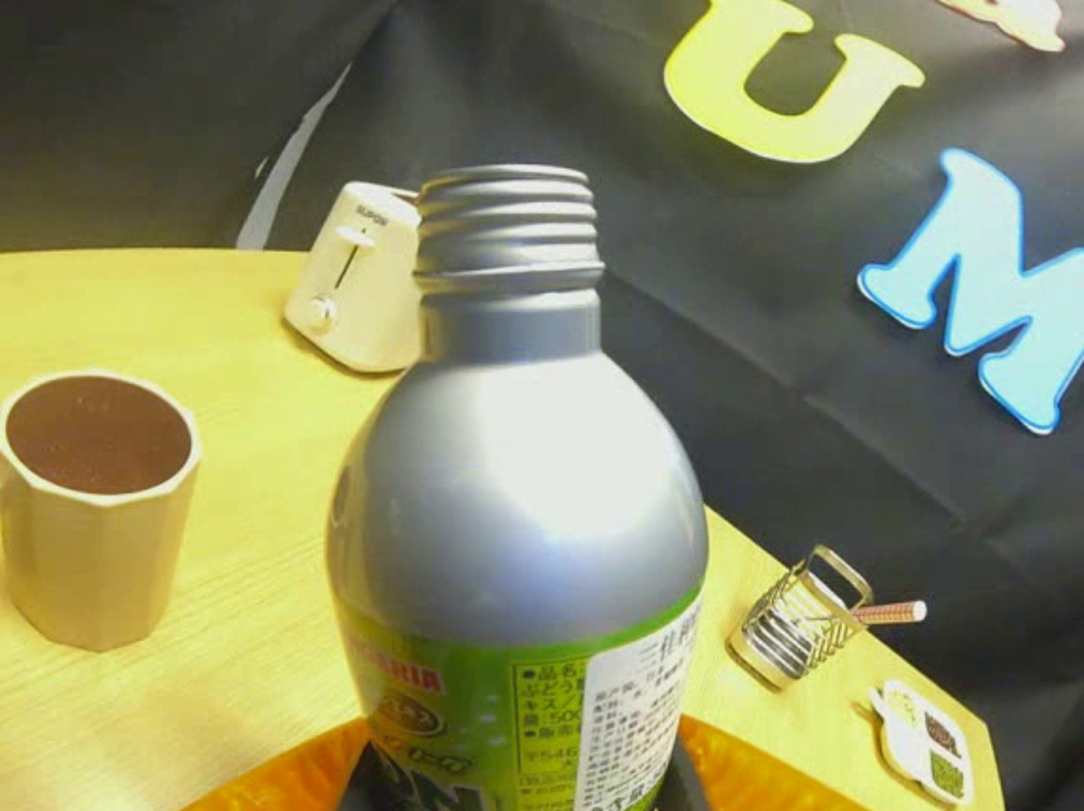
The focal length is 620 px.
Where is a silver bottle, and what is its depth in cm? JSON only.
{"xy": [517, 530], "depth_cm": 7.6}
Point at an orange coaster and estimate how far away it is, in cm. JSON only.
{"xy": [262, 808], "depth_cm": 9.4}
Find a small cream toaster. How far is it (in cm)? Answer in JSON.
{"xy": [360, 275], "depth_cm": 50.4}
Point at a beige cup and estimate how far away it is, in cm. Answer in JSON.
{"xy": [99, 511], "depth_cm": 18.5}
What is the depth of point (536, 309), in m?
0.08
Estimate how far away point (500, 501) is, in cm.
7.7
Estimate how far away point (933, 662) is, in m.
0.69
